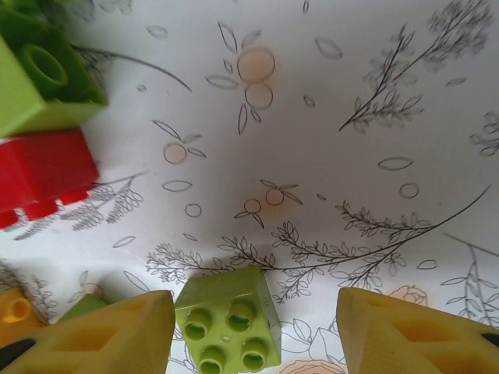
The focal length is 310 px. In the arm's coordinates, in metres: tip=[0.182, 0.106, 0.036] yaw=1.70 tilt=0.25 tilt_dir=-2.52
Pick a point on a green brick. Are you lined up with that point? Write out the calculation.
Green brick: pixel (228, 319)
Where the gripper would land: (260, 278)
Offset right in the image ≈ -0.010 m
Offset up in the image ≈ -0.011 m
Image right, in the arm's axes = (cos(yaw), sin(yaw)) = (cos(1.70), sin(1.70)) = (-0.129, 0.992)
Image up, in the arm's axes = (-sin(yaw), cos(yaw)) = (-0.992, -0.129)
Move = offset right × image right + offset up × image up = -0.010 × (-0.129, 0.992) + (-0.011) × (-0.992, -0.129) = (0.012, -0.009) m
Target = tip + move = (0.182, 0.106) + (0.012, -0.009) = (0.194, 0.097) m
Length of the move = √(0.012² + (-0.009)²) = 0.015 m
Lined up (within 0.02 m)? 0.015 < 0.02, so yes
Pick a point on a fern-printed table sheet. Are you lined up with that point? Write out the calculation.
Fern-printed table sheet: pixel (310, 140)
Where the gripper would land: (260, 278)
Offset right in the image ≈ 0.016 m
Offset up in the image ≈ 0.047 m
Image right, in the arm's axes = (cos(yaw), sin(yaw)) = (cos(1.70), sin(1.70)) = (-0.129, 0.992)
Image up, in the arm's axes = (-sin(yaw), cos(yaw)) = (-0.992, -0.129)
Move = offset right × image right + offset up × image up = 0.016 × (-0.129, 0.992) + 0.047 × (-0.992, -0.129) = (-0.049, 0.010) m
Target = tip + move = (0.182, 0.106) + (-0.049, 0.010) = (0.133, 0.116) m
Length of the move = √((-0.049)² + 0.010²) = 0.050 m
Lined up (within 0.02 m)? 0.050 ≥ 0.02, so no
